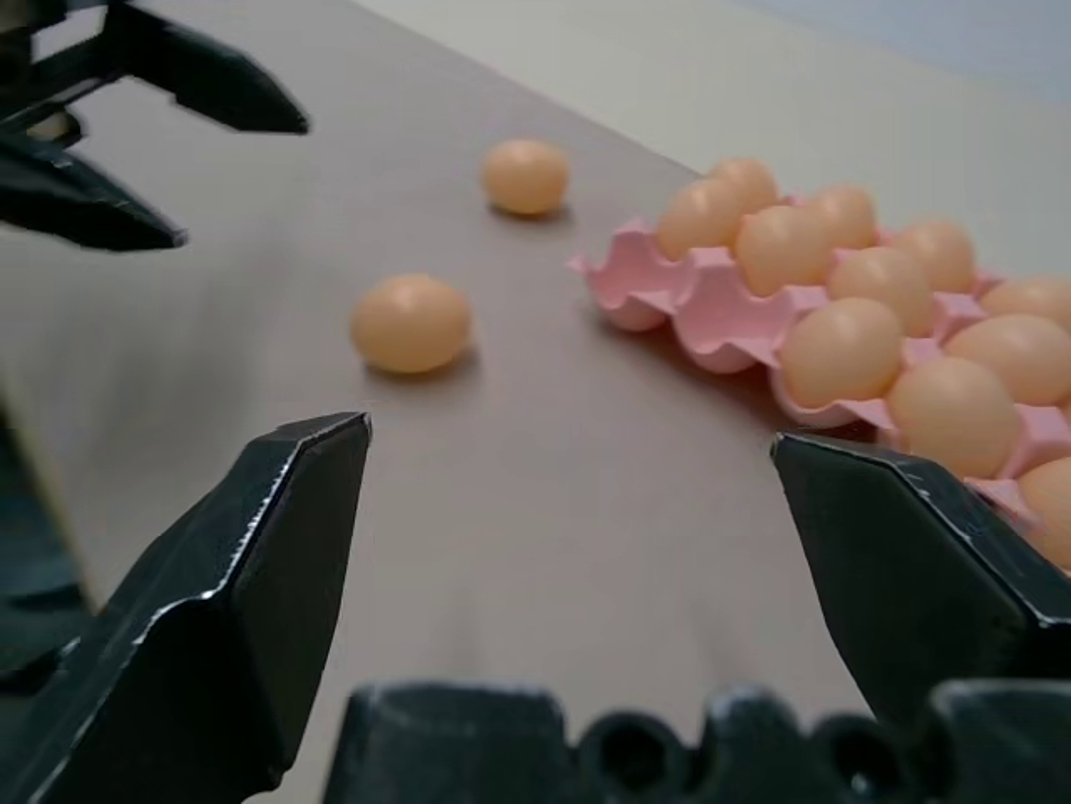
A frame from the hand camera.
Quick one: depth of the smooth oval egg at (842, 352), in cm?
23.2 centimeters.
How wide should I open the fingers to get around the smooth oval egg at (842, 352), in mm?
42 millimeters.
